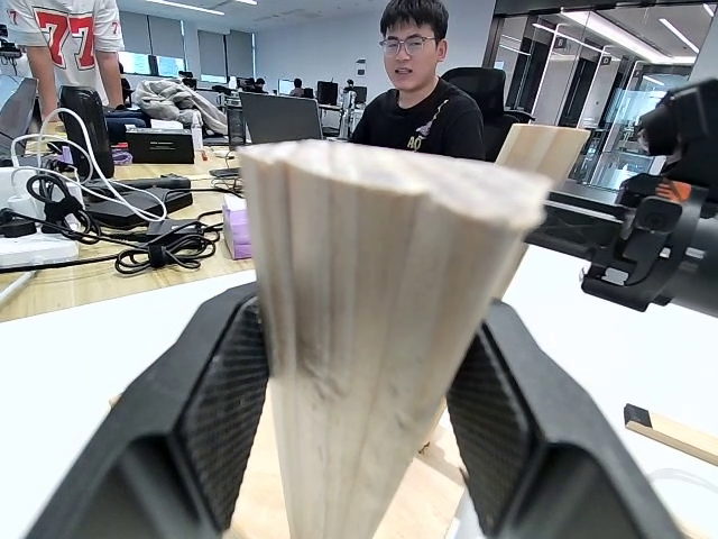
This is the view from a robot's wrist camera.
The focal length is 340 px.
How much distance separates the camera from the spot at (79, 246), in metres? Leave out the unit. 0.518
I wonder if the spot at (329, 299) is further away from the camera than the spot at (212, 230). No
Of the spot at (18, 249) and the spot at (254, 383), which one is farther from the camera? spot at (18, 249)
What's the straight distance from the spot at (55, 234) over to the spot at (427, 263), in metres? Leave out the unit. 0.633
What's the camera's distance to the spot at (427, 263), in metres? Leave out the unit. 0.056
I want to know how far the spot at (55, 234) is from the camera. Use metres. Leave out the unit. 0.493
